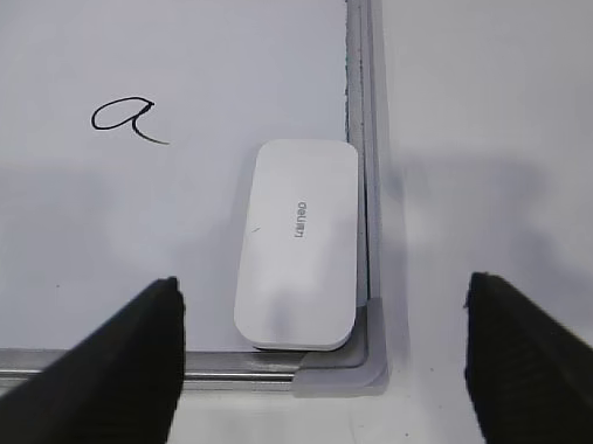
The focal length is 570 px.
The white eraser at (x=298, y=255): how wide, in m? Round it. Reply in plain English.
The physical width of the white eraser at (x=298, y=255) comes out to 0.06 meters.
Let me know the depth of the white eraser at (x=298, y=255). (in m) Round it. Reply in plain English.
Seen from the camera, the white eraser at (x=298, y=255) lies at a depth of 0.30 meters.
